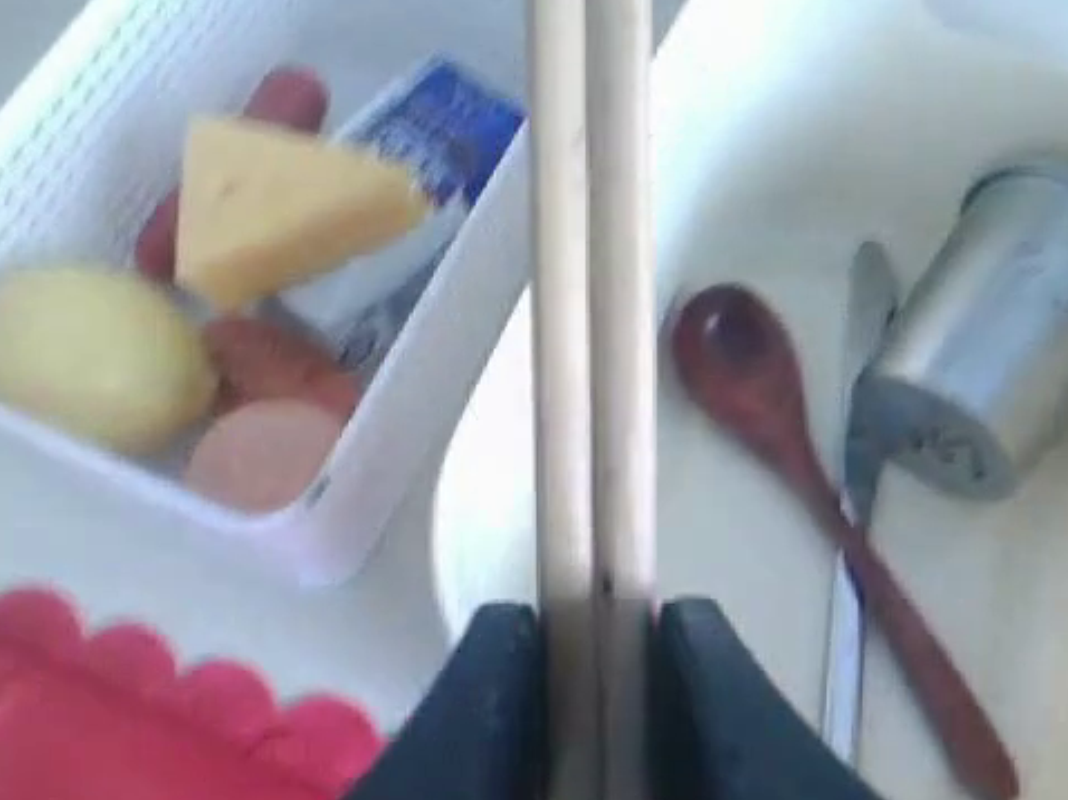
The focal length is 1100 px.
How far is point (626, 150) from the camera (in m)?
0.114
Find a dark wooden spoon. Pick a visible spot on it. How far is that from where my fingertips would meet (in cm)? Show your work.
Where the fingertips would meet: at (595, 685), depth ≈ 12.0 cm
Dark wooden spoon: at (731, 347), depth ≈ 37.2 cm
Forward = object depth − fingertip depth = 37.2 − 12.0 = 25.2 cm
Right of the fingertips ≈ 4.9 cm
Down from the fingertips ≈ -4.3 cm
Total distance = √(forward² + right² + down²) = √(25.2² + 4.9² + (-4.3)²) = 26.0 cm
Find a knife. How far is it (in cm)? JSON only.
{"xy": [870, 273], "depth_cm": 40.0}
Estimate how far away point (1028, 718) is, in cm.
32.9
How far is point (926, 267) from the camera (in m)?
0.396
